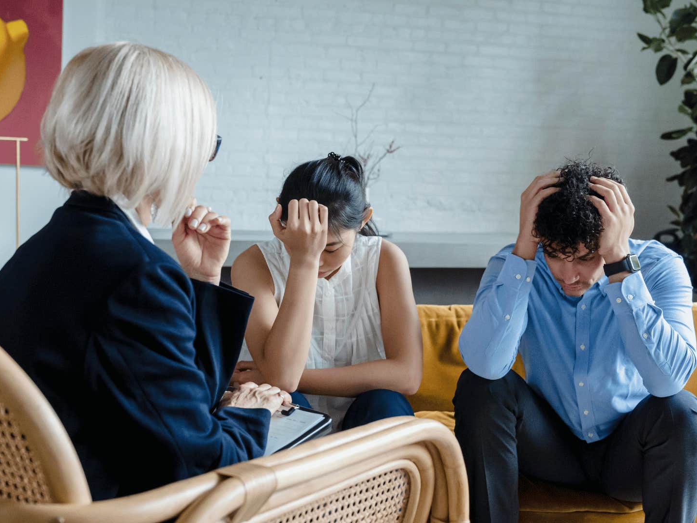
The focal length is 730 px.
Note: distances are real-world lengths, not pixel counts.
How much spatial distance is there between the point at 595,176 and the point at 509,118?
3814 mm

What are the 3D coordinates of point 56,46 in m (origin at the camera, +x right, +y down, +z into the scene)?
(-1.72, -1.27, 4.28)

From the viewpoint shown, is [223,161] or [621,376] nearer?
[621,376]

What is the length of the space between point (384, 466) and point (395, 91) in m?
4.42

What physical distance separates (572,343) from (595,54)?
4.27m

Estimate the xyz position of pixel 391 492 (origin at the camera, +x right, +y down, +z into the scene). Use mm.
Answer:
(59, 315, 1000)

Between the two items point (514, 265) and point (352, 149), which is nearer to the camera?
point (514, 265)

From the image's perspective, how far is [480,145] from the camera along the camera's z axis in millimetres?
5313

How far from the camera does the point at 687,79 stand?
456 centimetres

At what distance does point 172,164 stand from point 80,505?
45 cm

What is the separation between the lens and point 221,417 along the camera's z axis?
104cm

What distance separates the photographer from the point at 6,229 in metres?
4.32

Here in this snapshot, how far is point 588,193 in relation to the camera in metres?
1.61

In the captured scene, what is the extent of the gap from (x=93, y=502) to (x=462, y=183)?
15.9 ft

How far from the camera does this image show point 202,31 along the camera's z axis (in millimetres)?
4731

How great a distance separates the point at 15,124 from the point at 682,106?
13.3ft

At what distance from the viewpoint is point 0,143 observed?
4209mm

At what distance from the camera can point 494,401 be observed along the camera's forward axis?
1.65 meters

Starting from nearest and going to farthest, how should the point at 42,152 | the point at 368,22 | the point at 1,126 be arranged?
1. the point at 42,152
2. the point at 1,126
3. the point at 368,22

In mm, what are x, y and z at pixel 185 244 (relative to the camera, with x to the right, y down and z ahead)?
(-280, -29, 1248)

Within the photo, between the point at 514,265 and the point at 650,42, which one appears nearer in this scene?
the point at 514,265

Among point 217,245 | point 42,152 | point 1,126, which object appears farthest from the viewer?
point 1,126

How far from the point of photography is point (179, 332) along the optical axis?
85 centimetres
